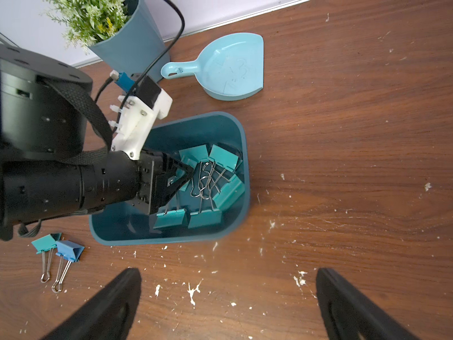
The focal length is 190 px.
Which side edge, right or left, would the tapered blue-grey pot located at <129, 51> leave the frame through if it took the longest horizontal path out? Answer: right
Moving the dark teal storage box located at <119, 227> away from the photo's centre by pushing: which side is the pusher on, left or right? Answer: right
